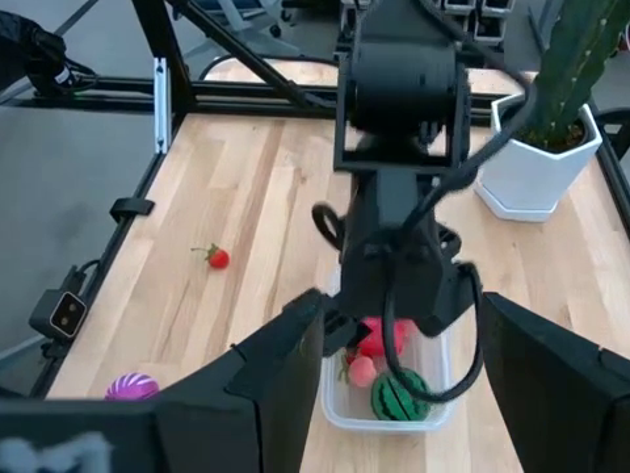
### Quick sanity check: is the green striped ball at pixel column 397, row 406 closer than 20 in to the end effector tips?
Yes.

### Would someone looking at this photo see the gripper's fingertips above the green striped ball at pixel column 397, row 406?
Yes.

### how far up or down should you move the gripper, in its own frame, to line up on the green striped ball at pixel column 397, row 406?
Down by 9.5 in.

